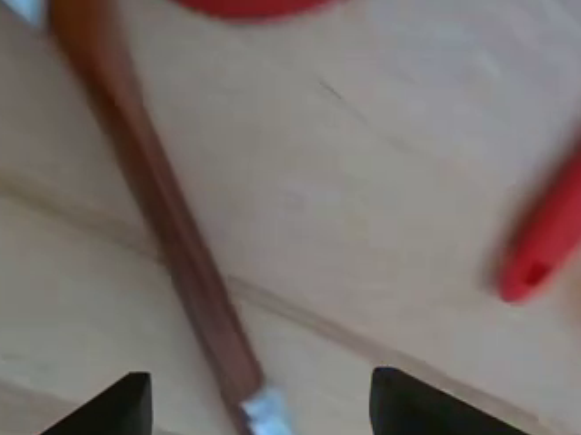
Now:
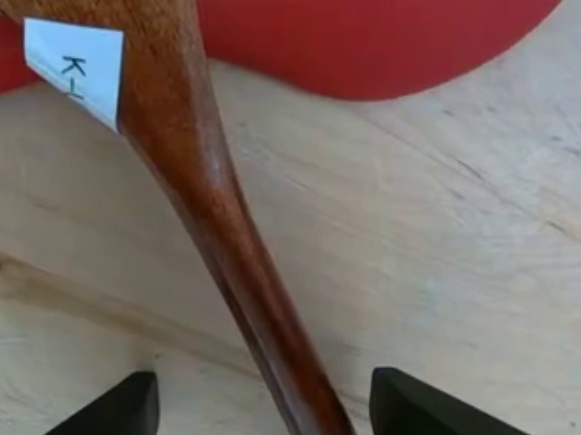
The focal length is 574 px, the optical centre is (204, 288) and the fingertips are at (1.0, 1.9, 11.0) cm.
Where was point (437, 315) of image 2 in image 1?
[302, 208]
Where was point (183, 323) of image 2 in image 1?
[89, 206]
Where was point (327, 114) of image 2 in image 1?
[214, 31]
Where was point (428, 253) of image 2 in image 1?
[294, 155]
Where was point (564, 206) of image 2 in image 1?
[402, 125]
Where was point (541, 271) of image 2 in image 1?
[384, 177]
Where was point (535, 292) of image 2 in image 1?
[379, 194]
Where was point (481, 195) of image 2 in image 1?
[339, 112]
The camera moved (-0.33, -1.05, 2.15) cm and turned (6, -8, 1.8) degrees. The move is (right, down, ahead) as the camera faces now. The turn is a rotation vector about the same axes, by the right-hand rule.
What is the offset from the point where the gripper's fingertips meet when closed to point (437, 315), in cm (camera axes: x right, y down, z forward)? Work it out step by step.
Same point in image 1: (302, 208)
Lens distortion: small
Without the rotation = (302, 208) rotated by (-6, 8, -1.8) degrees = (384, 263)
Parallax in x = 384 - 437 = -53 px
Pixels from centre = 384 - 204 = 180 px
Depth = (focal length * move right - pixels from centre * move ahead) / parallax = (574 * (-0.33) - 180 * 2.15) / (-53) = (-189.42 - 387) / (-53) = -576.42 / (-53) = 10.9 cm
Right of the camera = (x - centre x) * depth / focal length = (437 - 204) * 10.9 / 574 = 4.4 cm
Down from the camera = (y - centre y) * depth / focal length = (315 - 288) * 10.9 / 574 = 0.5 cm
Offset = (right, down, depth) - fingertips = (4.4, 0.5, 10.9) - (1.0, 1.9, 11.0) = (3.4, -1.4, -0.1) cm
If I closed now, would that point be between the fingertips? maybe
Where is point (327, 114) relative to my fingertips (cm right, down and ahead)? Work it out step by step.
Same point in image 1: (214, 31)
Lens distortion: small
Without the rotation = (214, 31) rotated by (-6, 8, -1.8) degrees = (286, 96)
Parallax in x = 286 - 327 = -41 px
Pixels from centre = 286 - 204 = 82 px
Depth = (focal length * move right - pixels from centre * move ahead) / parallax = (574 * (-0.33) - 82 * 2.15) / (-41) = (-189.42 - 176.3) / (-41) = -365.72 / (-41) = 8.9 cm
Right of the camera = (x - centre x) * depth / focal length = (327 - 204) * 8.9 / 574 = 1.9 cm
Down from the camera = (y - centre y) * depth / focal length = (114 - 288) * 8.9 / 574 = -2.7 cm
Offset = (right, down, depth) - fingertips = (1.9, -2.7, 8.9) - (1.0, 1.9, 11.0) = (0.9, -4.6, -2.1) cm
If I closed now, would that point be between the fingertips? no
